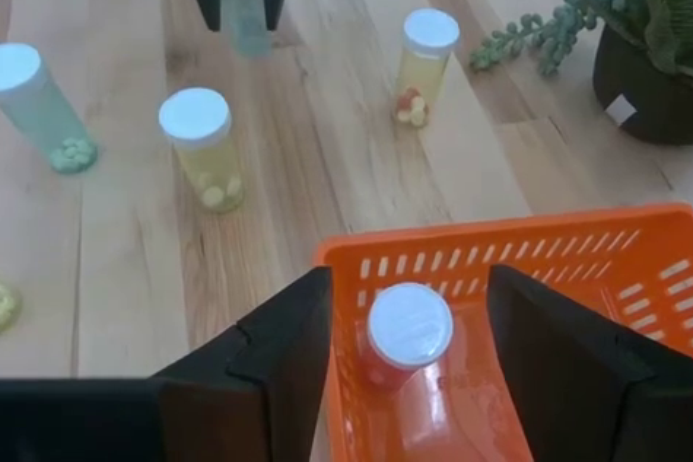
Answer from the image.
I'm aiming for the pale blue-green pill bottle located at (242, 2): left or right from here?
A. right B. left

B

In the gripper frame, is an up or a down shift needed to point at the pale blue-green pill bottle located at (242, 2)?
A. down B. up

B

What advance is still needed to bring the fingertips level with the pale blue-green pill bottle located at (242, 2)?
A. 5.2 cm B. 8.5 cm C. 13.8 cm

C

